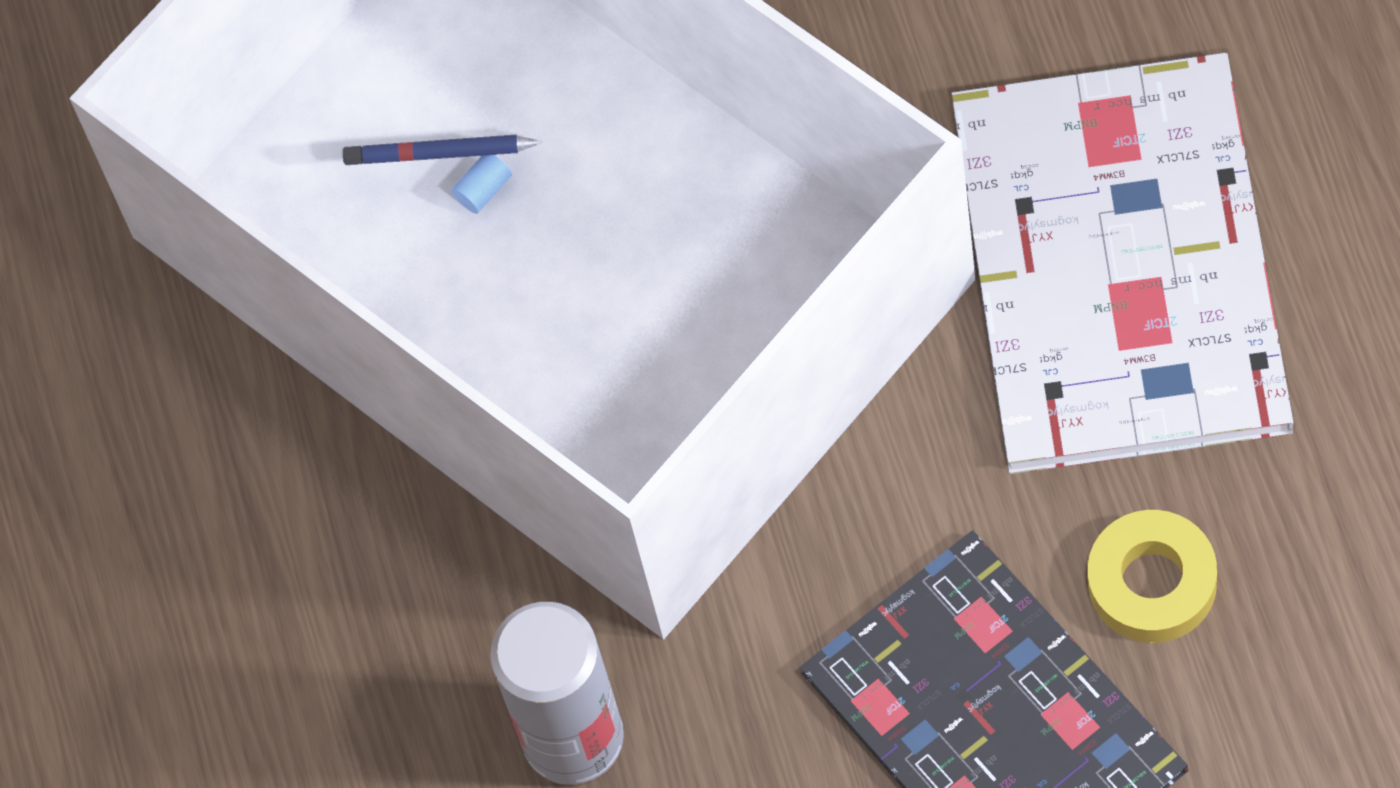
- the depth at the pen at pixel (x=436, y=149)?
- 2.75 m.
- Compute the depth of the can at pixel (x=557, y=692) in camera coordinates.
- 2.51 m.
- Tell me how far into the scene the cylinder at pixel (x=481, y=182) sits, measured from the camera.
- 2.75 m.
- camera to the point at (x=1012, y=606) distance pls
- 2.64 m.
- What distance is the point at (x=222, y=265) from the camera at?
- 2.69 m.
